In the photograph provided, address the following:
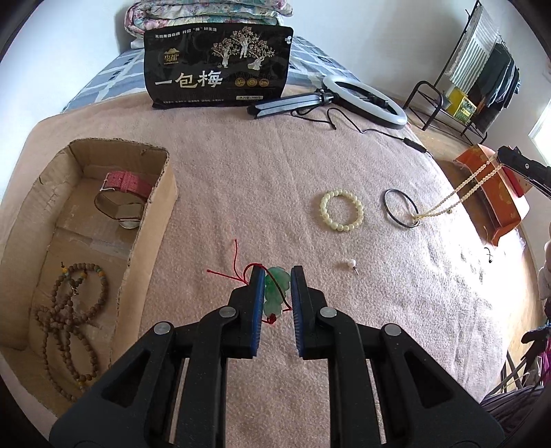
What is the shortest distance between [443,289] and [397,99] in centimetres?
214.5

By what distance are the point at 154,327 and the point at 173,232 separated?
144 millimetres

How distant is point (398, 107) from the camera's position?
48.8cm

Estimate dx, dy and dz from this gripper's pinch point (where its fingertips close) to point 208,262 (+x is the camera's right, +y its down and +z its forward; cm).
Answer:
(-6.2, 0.7, 5.6)

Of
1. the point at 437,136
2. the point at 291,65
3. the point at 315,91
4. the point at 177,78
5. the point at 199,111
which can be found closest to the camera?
the point at 177,78

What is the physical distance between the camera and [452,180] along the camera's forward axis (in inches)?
41.86

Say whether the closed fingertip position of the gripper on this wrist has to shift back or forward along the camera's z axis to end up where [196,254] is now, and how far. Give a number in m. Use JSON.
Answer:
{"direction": "forward", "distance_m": 0.057}

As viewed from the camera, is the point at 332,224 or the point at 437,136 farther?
the point at 437,136

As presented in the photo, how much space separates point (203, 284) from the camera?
175 mm

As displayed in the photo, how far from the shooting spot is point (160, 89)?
10.37 inches

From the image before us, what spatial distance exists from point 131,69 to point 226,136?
1.757 ft

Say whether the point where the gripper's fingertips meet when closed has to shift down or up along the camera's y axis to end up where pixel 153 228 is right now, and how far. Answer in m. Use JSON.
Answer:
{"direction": "up", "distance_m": 0.025}

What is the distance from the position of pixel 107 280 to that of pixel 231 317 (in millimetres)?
157

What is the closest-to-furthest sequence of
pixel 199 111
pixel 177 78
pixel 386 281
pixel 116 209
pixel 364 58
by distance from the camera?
1. pixel 116 209
2. pixel 386 281
3. pixel 177 78
4. pixel 199 111
5. pixel 364 58

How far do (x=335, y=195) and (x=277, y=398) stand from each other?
23.4 cm

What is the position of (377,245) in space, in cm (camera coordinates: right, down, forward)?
(12.2, 3.4, 23.4)

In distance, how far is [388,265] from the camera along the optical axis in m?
0.221

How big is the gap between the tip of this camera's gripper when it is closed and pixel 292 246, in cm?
8.5

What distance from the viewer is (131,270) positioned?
0.373 feet

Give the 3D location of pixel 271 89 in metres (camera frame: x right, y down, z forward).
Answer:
(-0.008, -0.216, 0.316)

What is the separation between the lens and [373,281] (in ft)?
0.678

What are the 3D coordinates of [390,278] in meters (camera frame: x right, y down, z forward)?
(0.131, 0.071, 0.212)

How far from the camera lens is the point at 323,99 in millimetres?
383

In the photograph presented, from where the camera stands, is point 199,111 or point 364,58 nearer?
point 199,111

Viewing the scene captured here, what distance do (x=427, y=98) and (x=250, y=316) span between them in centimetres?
202.2

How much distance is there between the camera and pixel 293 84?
0.456m

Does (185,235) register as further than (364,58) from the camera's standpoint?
No
